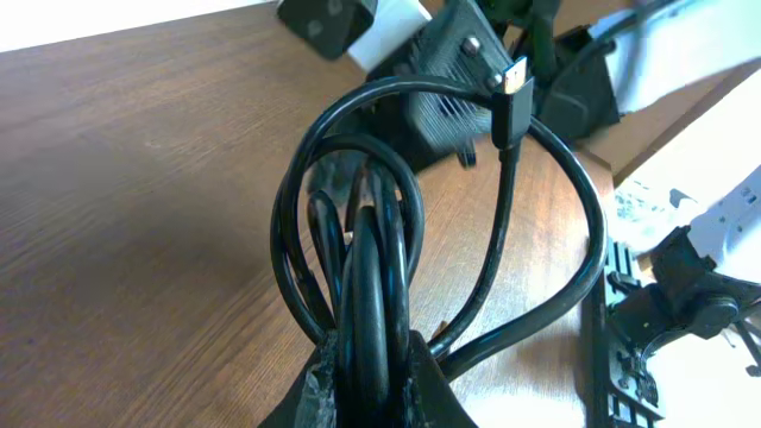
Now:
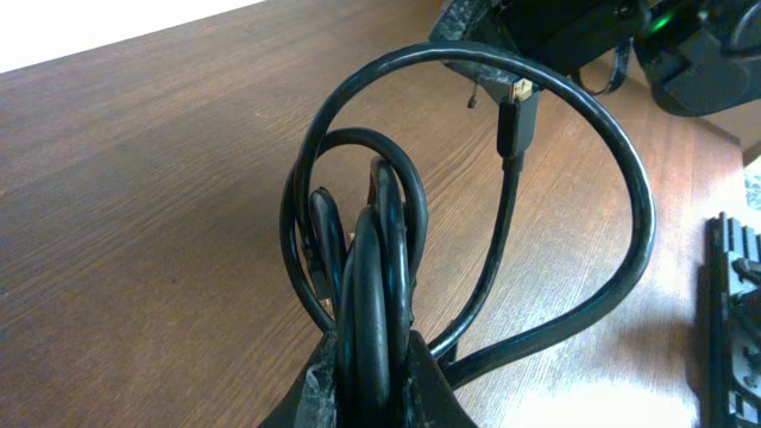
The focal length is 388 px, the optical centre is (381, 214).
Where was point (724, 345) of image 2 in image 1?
[604, 352]
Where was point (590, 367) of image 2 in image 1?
[492, 387]
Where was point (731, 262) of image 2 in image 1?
[606, 275]
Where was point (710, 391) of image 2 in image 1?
[594, 397]
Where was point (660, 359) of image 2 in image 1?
[553, 372]
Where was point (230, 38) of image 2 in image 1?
[118, 60]
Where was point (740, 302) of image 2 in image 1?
[613, 311]
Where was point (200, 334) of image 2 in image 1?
[64, 402]
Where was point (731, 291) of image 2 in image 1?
[607, 302]
